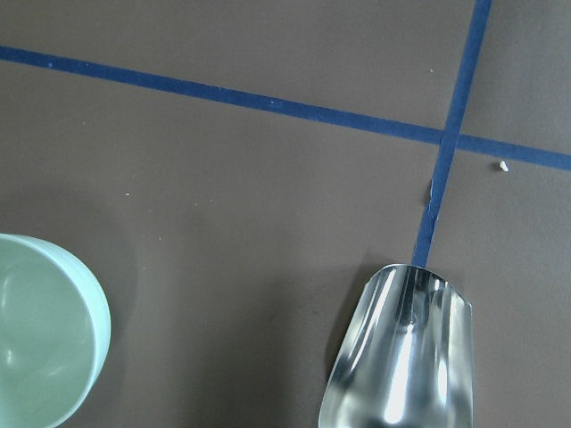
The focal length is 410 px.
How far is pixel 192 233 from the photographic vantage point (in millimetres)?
299

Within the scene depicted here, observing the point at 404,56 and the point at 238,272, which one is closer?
the point at 404,56

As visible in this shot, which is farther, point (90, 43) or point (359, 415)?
point (90, 43)

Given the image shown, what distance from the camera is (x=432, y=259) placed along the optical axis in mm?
285

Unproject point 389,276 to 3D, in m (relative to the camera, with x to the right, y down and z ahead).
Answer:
(0.069, 0.043, 0.279)

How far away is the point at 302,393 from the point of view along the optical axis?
303 mm

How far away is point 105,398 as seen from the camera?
31.7 centimetres

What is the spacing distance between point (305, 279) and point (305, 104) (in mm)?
123

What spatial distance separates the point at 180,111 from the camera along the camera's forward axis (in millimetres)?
292

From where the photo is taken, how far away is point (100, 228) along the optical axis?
0.31m

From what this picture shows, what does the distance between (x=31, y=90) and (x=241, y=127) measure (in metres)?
0.16

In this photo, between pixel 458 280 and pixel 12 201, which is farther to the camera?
pixel 12 201

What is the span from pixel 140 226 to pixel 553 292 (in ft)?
0.96

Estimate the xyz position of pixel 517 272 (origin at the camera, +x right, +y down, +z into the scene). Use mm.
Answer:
(157, 41, 281)

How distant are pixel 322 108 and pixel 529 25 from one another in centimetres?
14.2

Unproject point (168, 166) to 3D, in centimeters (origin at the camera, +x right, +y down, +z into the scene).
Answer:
(-8.5, -3.3, 29.6)

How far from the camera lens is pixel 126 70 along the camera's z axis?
292 mm

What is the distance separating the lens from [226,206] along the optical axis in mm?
295

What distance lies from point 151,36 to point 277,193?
141mm

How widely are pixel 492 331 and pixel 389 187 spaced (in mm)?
123

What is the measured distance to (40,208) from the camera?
12.15 inches
